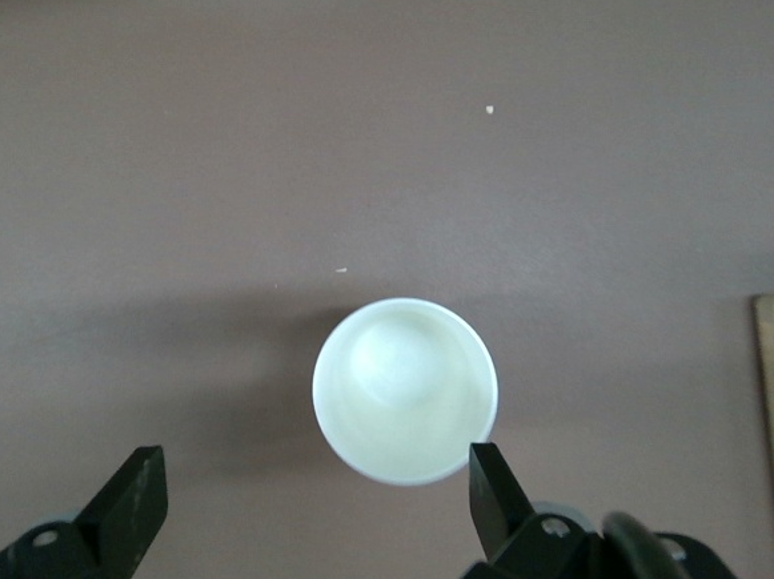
Operator question: is the white cup to the gripper's left in this view? (Y/N)
N
Report the distance the white cup lies ahead of the fingertips along the gripper's heading. (Unit: inches) Just the number.
4.8
